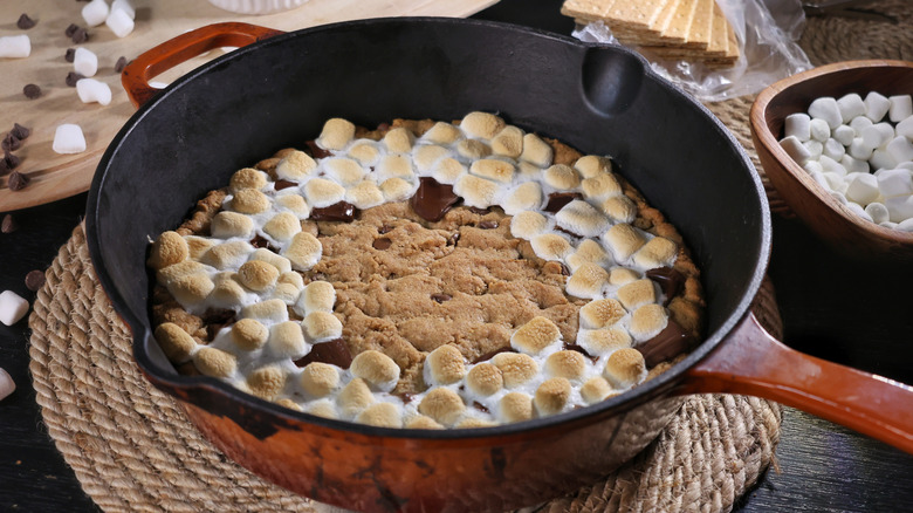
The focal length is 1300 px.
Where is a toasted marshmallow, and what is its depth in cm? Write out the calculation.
Position in the image: (582, 219)
Endpoints: (557, 212), (608, 226)
Apparent size = √((608 − 557)² + (226 − 212)²) = 53 px
Actual size ≈ 2.0 cm
Depth = focal length × actual size / apparent size = 1300 × 2.0 / 53 = 49.1 cm
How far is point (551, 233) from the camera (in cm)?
50.5
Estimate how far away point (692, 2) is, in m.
0.644
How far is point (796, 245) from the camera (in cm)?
54.9
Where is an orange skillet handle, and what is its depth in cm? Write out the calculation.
Position in the image: (186, 53)
Endpoints: (121, 82), (281, 31)
Apparent size = √((281 − 121)² + (82 − 31)²) = 168 px
Actual size ≈ 6.7 cm
Depth = focal length × actual size / apparent size = 1300 × 6.7 / 168 = 51.8 cm
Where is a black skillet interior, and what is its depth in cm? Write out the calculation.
Position in the image: (424, 89)
Endpoints: (115, 141), (742, 150)
Apparent size = √((742 − 115)² + (150 − 141)²) = 627 px
Actual size ≈ 24.9 cm
Depth = focal length × actual size / apparent size = 1300 × 24.9 / 627 = 51.6 cm
